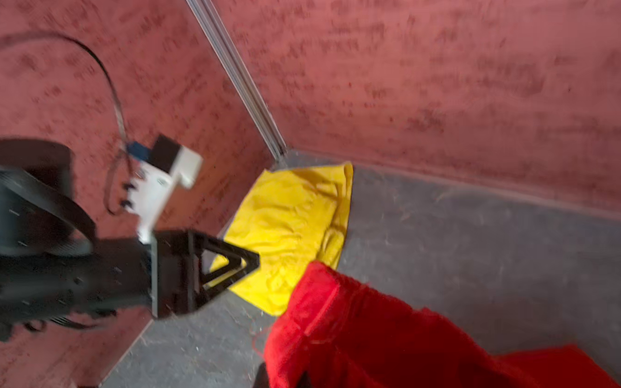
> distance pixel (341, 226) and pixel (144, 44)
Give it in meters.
0.517 meters
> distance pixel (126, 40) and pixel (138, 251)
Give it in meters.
0.503 meters
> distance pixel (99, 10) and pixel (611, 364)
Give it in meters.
0.870 meters
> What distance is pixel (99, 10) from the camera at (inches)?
20.7 inches
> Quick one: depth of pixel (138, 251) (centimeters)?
24.4 centimeters
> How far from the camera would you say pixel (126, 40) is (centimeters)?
57.0 centimeters
